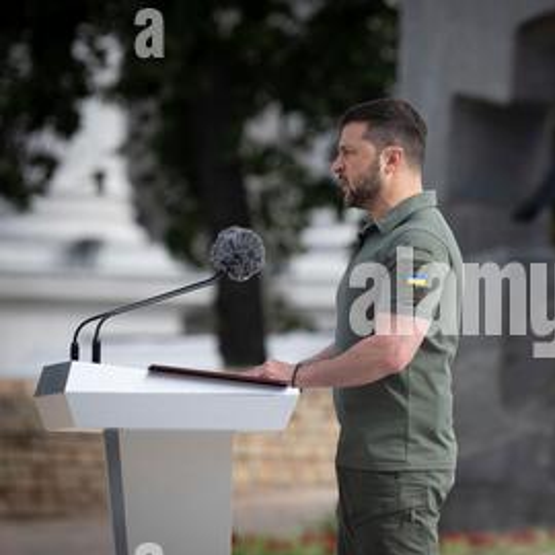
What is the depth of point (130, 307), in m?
8.48
